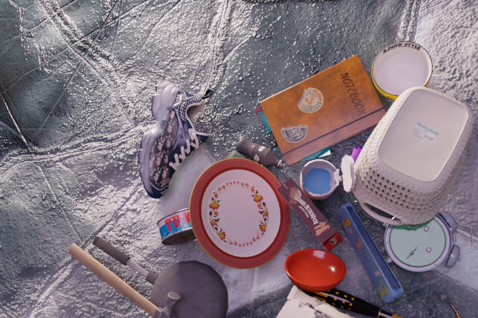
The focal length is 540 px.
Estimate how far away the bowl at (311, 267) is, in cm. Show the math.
Endpoints: (284, 270), (346, 270)
Real span ~ 12.3 cm
Apparent span = 346 - 284 = 62 px
Depth = focal length * real span / apparent span = 540 * 12.3 / 62 = 107.1 cm
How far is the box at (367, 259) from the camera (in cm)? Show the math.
Endpoints: (341, 206), (395, 299)
Real span ~ 21.0 cm
Apparent span = sqrt((395 - 341)**2 + (299 - 206)**2) = 108 px
Depth = focal length * real span / apparent span = 540 * 21.0 / 108 = 105.0 cm
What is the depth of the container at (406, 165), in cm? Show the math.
Endpoints: (437, 91), (374, 218)
Real span ~ 26.5 cm
Apparent span = sqrt((437 - 374)**2 + (218 - 91)**2) = 142 px
Depth = focal length * real span / apparent span = 540 * 26.5 / 142 = 100.8 cm
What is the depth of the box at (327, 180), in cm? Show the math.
Endpoints: (299, 175), (353, 175)
Real span ~ 10.6 cm
Apparent span = 353 - 299 = 54 px
Depth = focal length * real span / apparent span = 540 * 10.6 / 54 = 106.0 cm
